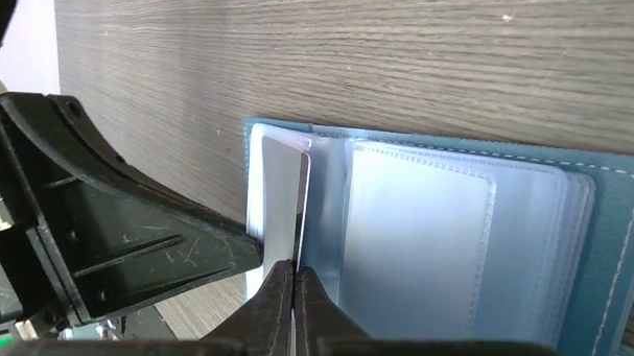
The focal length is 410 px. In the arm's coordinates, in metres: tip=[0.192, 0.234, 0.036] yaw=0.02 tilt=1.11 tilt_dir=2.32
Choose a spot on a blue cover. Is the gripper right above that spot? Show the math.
Blue cover: pixel (597, 312)
Going straight down, the gripper lands at: (322, 267)
Gap right in the picture ≈ 0.087 m
Gap up in the picture ≈ 0.006 m (measured in the arm's xy plane; from this camera angle, the point appears below the landing spot)
Picture right, in the arm's axes = (cos(yaw), sin(yaw)) = (cos(0.02), sin(0.02)) = (1.000, 0.020)
Picture up, in the arm's axes = (-sin(yaw), cos(yaw)) = (-0.020, 1.000)
Move = gap right * picture right + gap up * picture up = 0.087 * (1.000, 0.020) + 0.006 * (-0.020, 1.000) = (0.087, 0.008) m
Goal = tip + move = (0.192, 0.234) + (0.087, 0.008) = (0.279, 0.242) m
Distance to move = sqrt(0.087^2 + 0.008^2) = 0.087 m
Lined up (within 0.02 m)? 0.087 >= 0.02, so no
